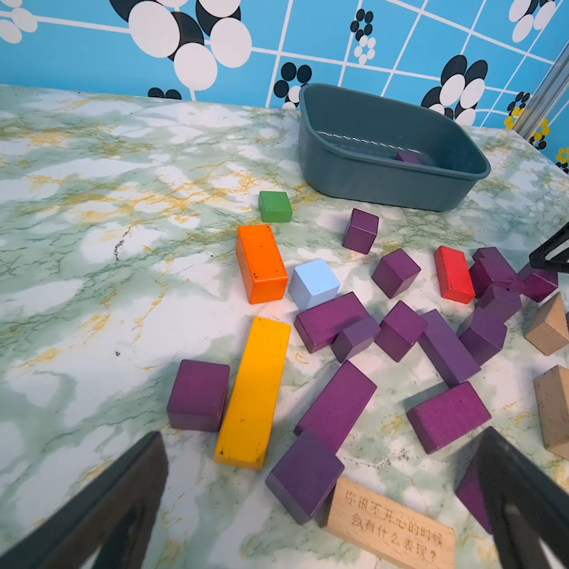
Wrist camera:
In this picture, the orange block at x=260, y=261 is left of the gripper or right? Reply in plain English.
left
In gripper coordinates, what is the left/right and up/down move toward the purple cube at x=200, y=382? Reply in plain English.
The in-plane displacement from the gripper axis to the purple cube at x=200, y=382 amounts to 68 millimetres to the left and 55 millimetres down.
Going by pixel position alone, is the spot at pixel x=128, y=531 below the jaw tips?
Yes.
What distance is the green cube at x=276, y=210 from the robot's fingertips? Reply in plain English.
The gap is 260 millimetres.
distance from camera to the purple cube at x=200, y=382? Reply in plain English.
190 millimetres.
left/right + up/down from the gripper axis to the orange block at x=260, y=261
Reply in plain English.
To center the orange block at x=260, y=261 on the tool axis, the gripper moves 44 millimetres to the left and 25 millimetres down.
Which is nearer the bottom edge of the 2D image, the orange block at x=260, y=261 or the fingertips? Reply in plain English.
The fingertips are nearer the bottom of the 2D image than the orange block at x=260, y=261.
